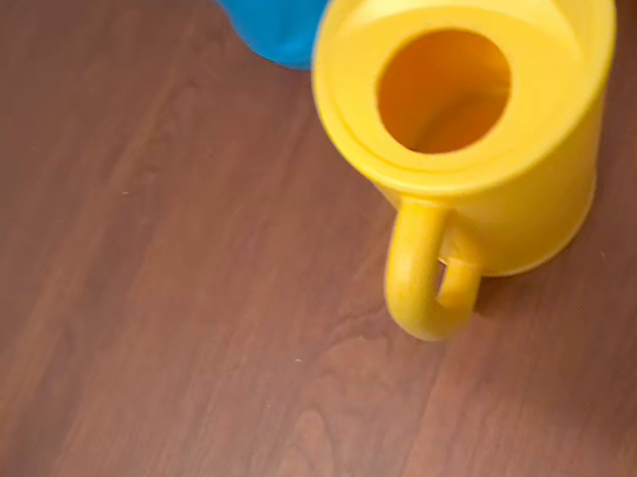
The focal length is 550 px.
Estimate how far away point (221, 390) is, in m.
0.30
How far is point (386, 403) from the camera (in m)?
0.27
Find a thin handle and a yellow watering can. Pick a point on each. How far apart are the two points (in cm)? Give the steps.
Thin handle: pixel (431, 310), depth ≈ 19.0 cm
Yellow watering can: pixel (463, 42), depth ≈ 19.5 cm
Offset in the image plane ≈ 8.9 cm
Depth offset = 19.5 - 19.0 = 0.5 cm
Total distance = √(offset in the image plane² + depth offset²) = √(8.9² + 0.5²) = 8.9 cm
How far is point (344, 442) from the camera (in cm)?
27.4
